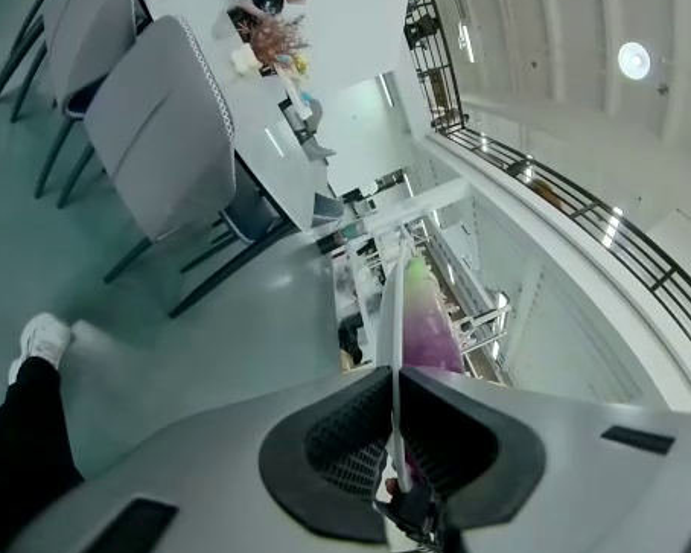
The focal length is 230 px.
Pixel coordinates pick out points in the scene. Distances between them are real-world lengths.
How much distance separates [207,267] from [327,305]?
1.766 meters

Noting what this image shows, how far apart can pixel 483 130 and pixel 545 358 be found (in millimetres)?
6868

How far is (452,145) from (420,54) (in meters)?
2.541

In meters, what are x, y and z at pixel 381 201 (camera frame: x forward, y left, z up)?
(6.876, -1.078, 2.334)

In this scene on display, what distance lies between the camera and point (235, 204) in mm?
989

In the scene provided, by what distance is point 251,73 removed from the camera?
76.4 centimetres

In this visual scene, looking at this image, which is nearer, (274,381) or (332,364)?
(274,381)

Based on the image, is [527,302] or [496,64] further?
[496,64]

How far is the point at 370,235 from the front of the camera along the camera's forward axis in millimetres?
3504

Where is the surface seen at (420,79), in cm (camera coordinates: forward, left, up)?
(389.1, -151.2, 439.1)

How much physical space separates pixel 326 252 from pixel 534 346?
163.61 inches

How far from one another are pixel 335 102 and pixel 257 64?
5564 millimetres

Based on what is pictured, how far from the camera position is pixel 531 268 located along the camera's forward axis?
2423 millimetres

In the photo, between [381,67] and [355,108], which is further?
[355,108]

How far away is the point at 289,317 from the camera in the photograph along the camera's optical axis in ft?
6.453

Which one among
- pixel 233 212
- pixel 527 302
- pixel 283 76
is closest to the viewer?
pixel 233 212

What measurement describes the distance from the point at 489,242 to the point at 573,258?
7.273 feet

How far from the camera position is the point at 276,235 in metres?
0.816

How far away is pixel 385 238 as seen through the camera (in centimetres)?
330.7

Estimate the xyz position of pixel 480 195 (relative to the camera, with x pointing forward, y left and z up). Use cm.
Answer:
(292.0, -198.8, 120.3)

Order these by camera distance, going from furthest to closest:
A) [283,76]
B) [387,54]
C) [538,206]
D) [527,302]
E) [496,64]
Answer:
[496,64], [527,302], [387,54], [538,206], [283,76]

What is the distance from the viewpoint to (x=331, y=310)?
9.614 feet

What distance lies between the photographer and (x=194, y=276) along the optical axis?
1.173m
